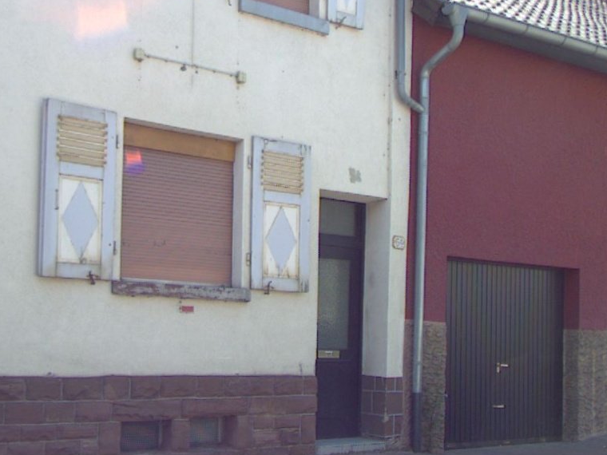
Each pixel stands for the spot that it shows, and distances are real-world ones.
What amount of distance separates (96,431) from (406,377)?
3.76 meters

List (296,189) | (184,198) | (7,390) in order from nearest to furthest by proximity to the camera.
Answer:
(7,390)
(184,198)
(296,189)

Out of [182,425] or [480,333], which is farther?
[480,333]

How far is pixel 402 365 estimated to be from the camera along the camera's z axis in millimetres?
8828

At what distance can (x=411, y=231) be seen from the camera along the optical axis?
29.5ft

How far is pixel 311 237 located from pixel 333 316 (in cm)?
136

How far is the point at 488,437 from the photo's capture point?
32.6 feet

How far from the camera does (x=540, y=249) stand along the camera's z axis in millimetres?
10552

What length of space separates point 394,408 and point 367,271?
1455mm

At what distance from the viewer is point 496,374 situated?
33.3ft

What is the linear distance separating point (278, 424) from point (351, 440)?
92 centimetres

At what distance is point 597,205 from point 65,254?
7.66 metres

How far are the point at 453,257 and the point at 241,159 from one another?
3269 mm

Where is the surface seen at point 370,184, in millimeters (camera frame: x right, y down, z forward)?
(676, -428, 8764)

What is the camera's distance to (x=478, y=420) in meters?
9.89

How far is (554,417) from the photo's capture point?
10.9 meters

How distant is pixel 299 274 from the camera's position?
7942 millimetres

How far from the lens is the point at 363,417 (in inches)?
344

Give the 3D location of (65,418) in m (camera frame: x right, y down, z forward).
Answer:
(-1.98, 1.53, 6.27)

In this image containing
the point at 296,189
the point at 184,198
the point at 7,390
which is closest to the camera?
the point at 7,390

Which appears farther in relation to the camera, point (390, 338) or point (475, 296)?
point (475, 296)

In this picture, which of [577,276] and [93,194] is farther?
[577,276]

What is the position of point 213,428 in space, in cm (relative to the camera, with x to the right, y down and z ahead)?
(-87, 186, 744)
